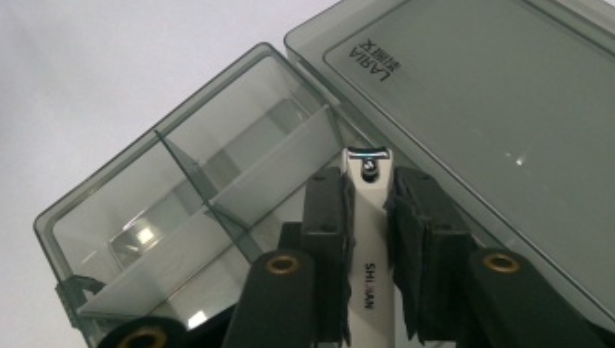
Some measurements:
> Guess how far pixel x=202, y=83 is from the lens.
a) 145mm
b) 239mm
b)
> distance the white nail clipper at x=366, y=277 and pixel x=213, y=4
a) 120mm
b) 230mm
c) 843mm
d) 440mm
b)
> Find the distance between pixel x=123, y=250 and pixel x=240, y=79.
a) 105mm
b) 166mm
a)
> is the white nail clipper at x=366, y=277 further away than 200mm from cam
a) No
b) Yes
a)
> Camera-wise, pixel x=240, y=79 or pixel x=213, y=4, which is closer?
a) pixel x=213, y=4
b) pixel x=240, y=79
b)
